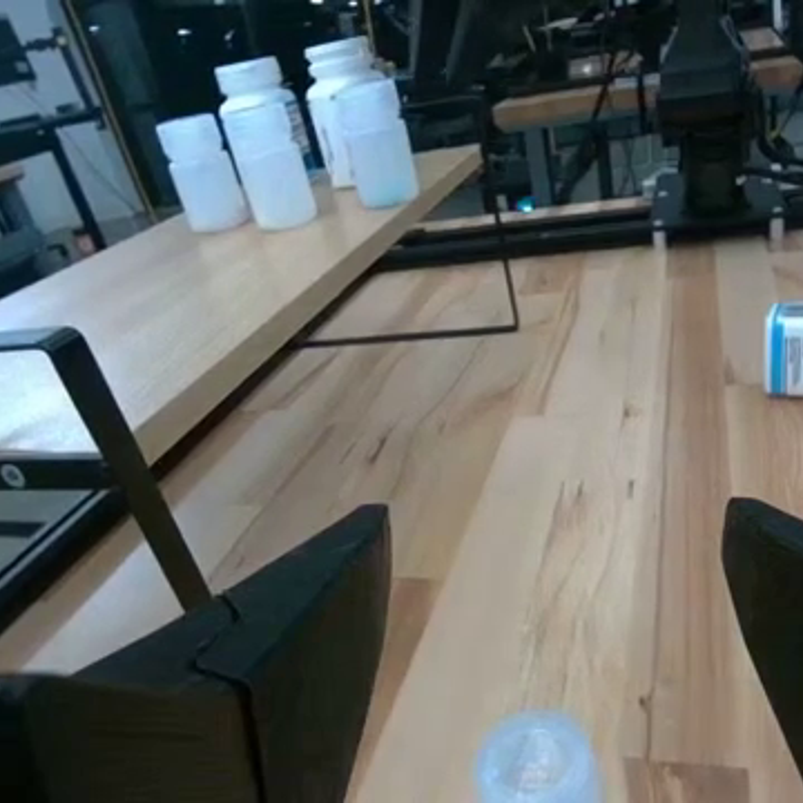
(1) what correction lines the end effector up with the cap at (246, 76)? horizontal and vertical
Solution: 0.140 meters to the left and 0.091 meters up
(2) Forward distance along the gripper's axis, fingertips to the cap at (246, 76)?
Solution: 0.322 meters
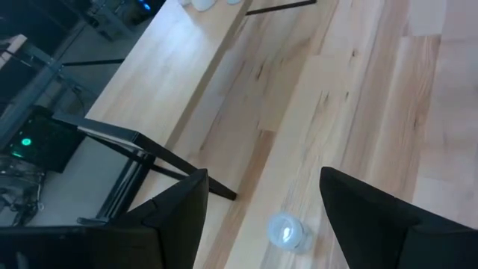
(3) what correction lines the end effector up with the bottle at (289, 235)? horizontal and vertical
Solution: 0.035 meters to the right and 0.109 meters down
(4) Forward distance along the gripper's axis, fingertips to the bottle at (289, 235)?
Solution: 0.085 meters
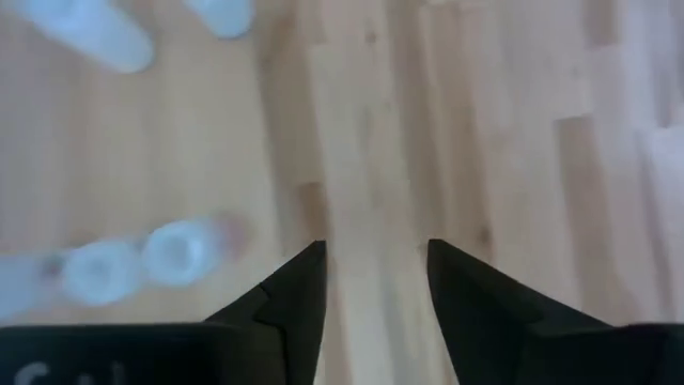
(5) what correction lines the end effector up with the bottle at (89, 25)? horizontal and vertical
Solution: 0.147 meters to the left and 0.079 meters up
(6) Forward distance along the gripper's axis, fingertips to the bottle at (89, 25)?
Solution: 0.105 meters
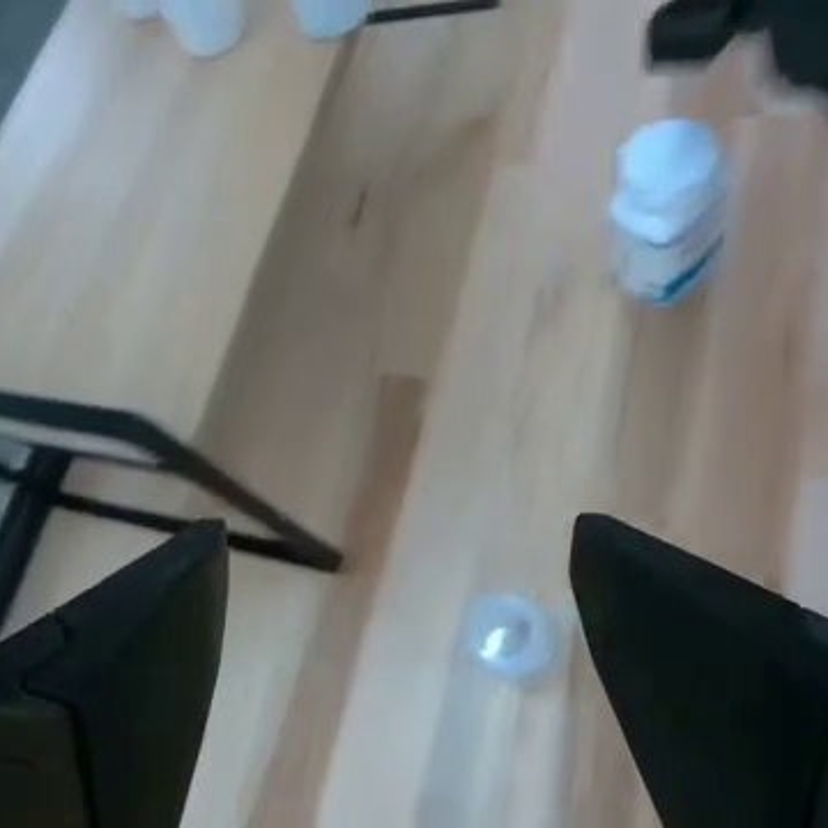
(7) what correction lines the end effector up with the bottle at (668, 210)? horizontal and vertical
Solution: 0.137 meters to the right and 0.031 meters up
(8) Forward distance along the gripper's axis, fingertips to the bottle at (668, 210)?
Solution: 0.241 meters
